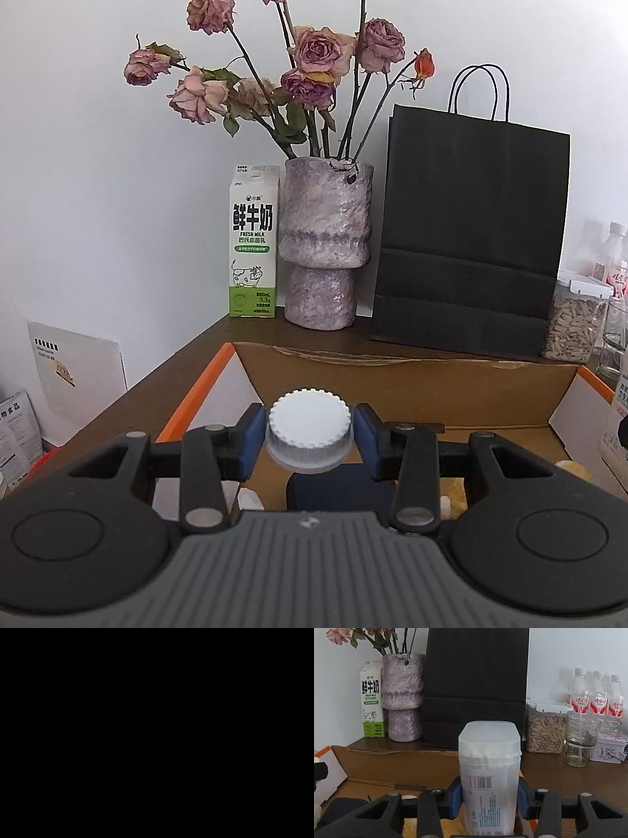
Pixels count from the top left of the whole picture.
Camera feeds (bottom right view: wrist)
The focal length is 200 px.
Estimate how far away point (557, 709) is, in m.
0.449
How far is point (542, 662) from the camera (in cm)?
52.8
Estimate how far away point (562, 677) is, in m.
0.534
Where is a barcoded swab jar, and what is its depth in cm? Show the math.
Location: (489, 771)
Opposite edges: (460, 778), (518, 778)
Size in pixels = 518 - 460 = 58 px
Physical size ~ 3.4 cm
Distance = focal length * physical size / size in pixels = 200 * 3.4 / 58 = 11.7 cm
